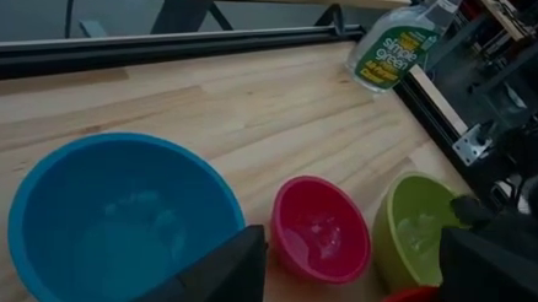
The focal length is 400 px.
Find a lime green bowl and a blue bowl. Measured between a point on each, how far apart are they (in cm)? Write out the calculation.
Lime green bowl: at (413, 215), depth ~ 53.7 cm
Blue bowl: at (127, 209), depth ~ 32.6 cm
Gap in the image plane ~ 28.3 cm
Depth gap = 53.7 - 32.6 = 21.1 cm
Distance = sqrt(gap in the image plane**2 + depth gap**2) = sqrt(28.3**2 + 21.1**2) = 35.3 cm
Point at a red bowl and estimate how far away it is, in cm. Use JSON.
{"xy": [319, 243], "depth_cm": 43.2}
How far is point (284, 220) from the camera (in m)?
0.41
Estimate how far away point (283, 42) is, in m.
0.61
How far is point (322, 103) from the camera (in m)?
0.60
